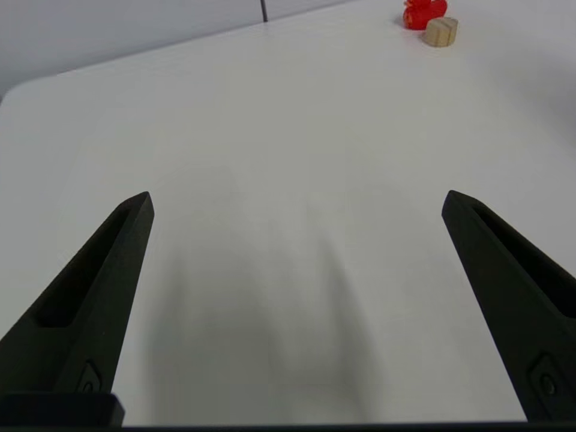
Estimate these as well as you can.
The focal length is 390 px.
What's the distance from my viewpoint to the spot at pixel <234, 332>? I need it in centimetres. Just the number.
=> 23.7
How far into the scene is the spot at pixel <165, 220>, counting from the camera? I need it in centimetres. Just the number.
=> 31.1
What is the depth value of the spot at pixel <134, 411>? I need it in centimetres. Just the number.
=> 21.2
